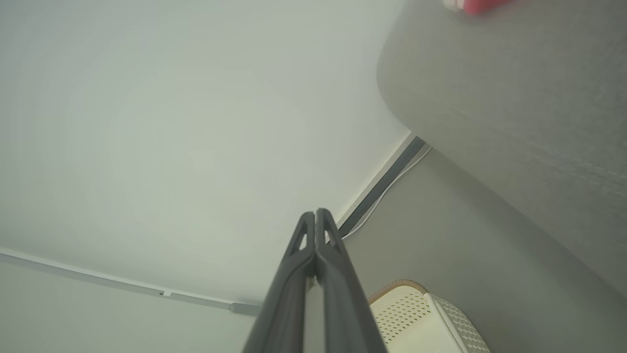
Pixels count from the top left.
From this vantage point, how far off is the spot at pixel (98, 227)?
The depth of the spot at pixel (98, 227) is 71.4 cm.
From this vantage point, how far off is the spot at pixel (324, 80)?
The depth of the spot at pixel (324, 80) is 59.9 cm.
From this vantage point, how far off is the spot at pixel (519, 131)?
The depth of the spot at pixel (519, 131) is 17.5 cm.
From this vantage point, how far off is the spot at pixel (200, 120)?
The depth of the spot at pixel (200, 120) is 60.1 cm.
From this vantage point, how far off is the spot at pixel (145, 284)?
The depth of the spot at pixel (145, 284) is 87.4 cm.
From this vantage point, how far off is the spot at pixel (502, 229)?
The depth of the spot at pixel (502, 229) is 47.0 cm.
